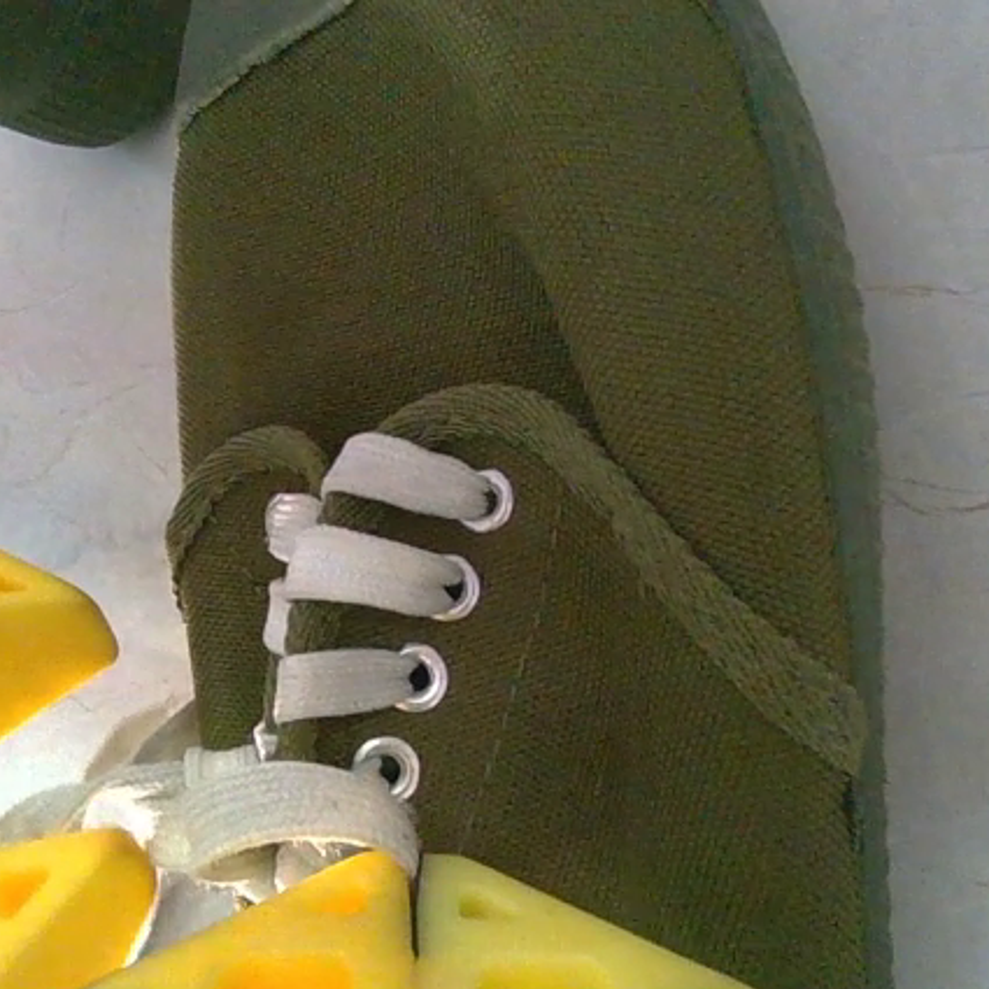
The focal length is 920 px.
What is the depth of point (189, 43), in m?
0.145
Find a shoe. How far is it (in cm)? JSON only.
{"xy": [520, 303], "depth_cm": 10.7}
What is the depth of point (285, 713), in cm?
10.8
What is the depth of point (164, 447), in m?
0.221
